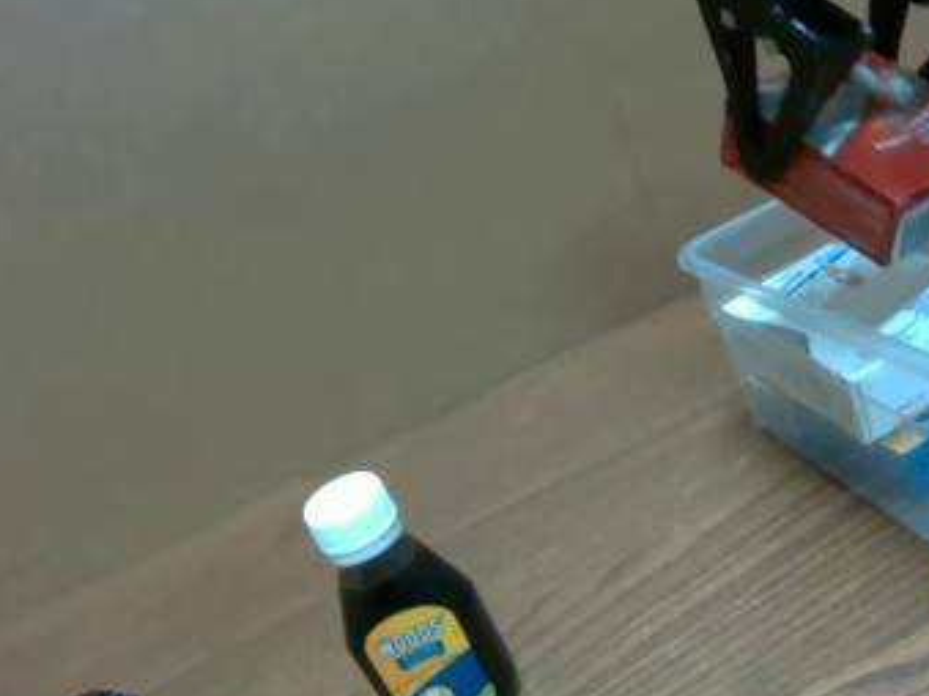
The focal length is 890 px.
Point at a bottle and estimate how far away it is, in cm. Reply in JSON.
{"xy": [420, 634], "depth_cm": 32.3}
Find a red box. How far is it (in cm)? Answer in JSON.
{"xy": [922, 168], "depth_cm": 30.5}
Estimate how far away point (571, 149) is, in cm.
58.1
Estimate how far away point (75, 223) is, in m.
0.514
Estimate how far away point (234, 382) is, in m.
0.576
